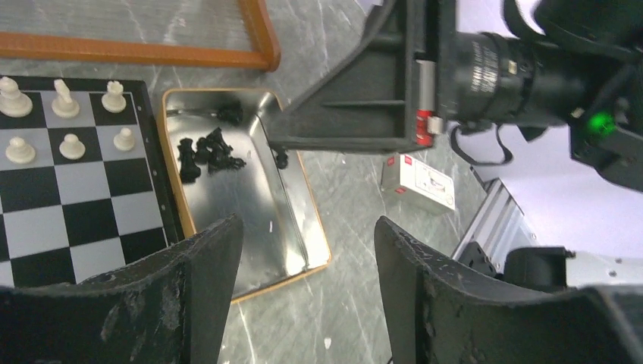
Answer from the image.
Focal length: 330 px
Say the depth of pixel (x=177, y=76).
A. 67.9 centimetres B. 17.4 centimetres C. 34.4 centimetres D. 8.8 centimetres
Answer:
C
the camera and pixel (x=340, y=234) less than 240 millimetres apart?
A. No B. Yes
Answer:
A
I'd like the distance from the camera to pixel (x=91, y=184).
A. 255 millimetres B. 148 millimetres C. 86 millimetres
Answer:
A
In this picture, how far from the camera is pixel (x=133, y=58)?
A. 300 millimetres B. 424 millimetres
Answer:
A
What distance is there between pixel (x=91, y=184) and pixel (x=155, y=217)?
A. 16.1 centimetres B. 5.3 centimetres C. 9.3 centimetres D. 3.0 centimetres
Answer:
B
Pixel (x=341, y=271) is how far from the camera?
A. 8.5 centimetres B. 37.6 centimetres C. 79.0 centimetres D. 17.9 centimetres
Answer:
B
